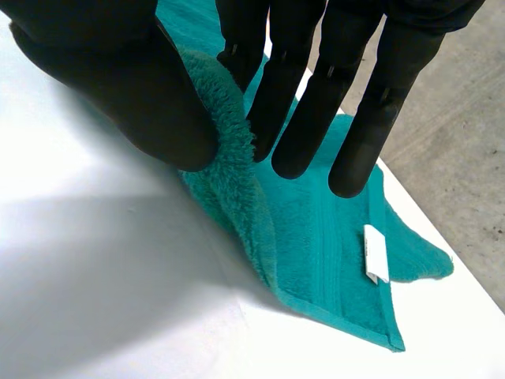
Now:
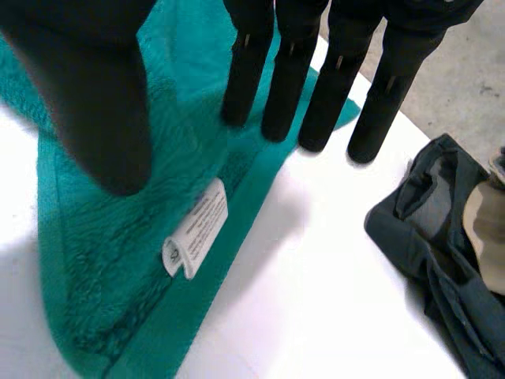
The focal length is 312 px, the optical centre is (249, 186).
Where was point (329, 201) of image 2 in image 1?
out of view
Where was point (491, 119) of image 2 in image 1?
out of view
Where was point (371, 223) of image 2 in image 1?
out of view
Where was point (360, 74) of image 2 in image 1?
[470, 274]
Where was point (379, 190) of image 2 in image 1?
out of view
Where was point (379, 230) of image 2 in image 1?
out of view
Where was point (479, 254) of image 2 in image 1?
out of view
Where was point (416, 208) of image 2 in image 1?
out of view
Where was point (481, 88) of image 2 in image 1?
out of view
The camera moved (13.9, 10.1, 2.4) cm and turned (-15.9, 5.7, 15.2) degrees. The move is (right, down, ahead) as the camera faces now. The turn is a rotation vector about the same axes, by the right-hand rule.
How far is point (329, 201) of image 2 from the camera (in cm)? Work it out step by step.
Same point in image 1: out of view, so can't triangulate
Depth by eye ~ 23.8 cm
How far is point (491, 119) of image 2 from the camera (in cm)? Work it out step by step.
Same point in image 1: out of view, so can't triangulate
Depth by eye ~ 49.1 cm
